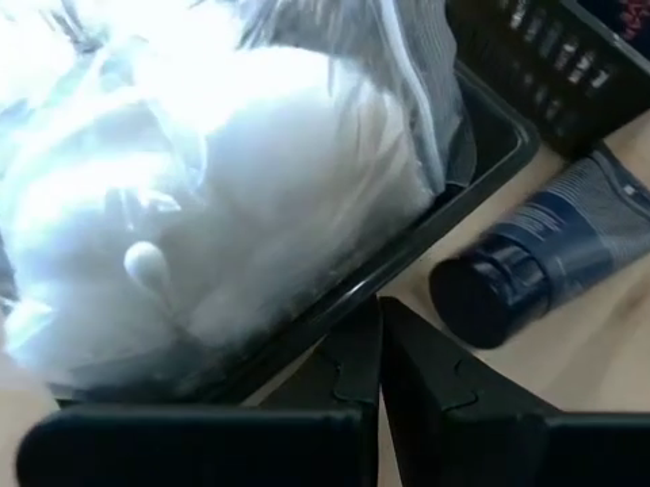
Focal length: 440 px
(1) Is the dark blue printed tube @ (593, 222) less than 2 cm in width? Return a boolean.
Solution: false
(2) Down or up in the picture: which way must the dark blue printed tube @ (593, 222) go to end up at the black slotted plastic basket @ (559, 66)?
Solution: up
